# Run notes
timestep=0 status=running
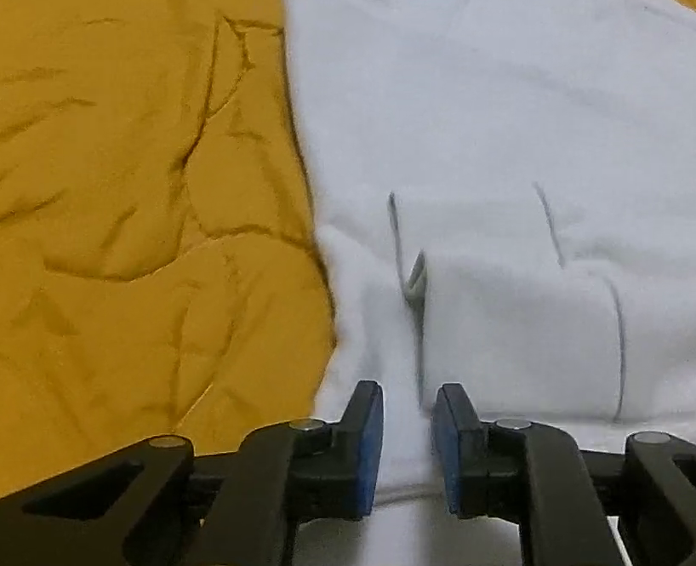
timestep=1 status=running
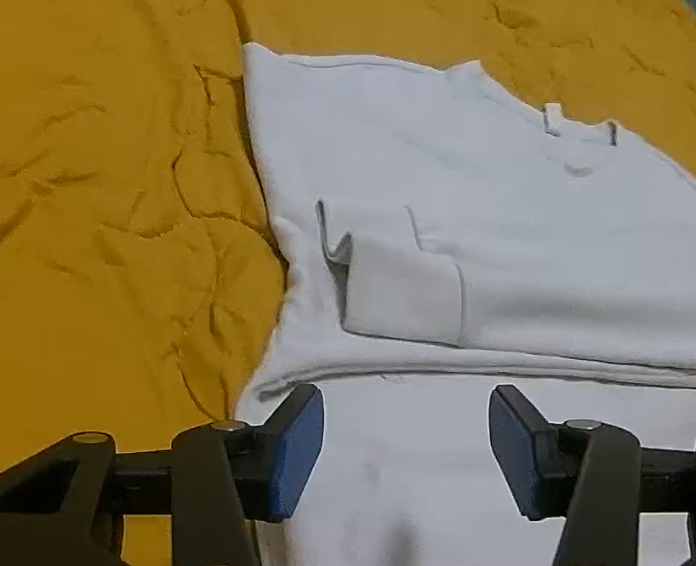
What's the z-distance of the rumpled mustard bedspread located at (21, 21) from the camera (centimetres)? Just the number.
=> 31.1
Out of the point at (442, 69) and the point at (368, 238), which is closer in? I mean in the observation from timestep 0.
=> point at (368, 238)
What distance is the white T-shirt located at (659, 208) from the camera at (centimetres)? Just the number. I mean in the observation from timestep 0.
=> 21.7
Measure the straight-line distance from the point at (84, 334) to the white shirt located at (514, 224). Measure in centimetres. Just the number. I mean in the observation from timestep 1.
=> 26.1
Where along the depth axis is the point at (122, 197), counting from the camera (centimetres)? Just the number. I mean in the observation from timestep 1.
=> 28.1
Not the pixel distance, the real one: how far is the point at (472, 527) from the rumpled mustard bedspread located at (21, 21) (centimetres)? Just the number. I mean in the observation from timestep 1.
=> 35.3
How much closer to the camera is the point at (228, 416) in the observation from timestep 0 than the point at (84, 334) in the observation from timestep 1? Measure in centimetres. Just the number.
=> 6.7
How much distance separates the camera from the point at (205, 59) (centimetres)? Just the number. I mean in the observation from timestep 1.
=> 36.6
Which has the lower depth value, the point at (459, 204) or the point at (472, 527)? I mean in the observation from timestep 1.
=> point at (472, 527)
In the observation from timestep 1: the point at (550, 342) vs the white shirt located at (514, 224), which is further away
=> white shirt located at (514, 224)
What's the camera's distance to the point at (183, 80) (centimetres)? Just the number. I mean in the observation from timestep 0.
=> 23.5
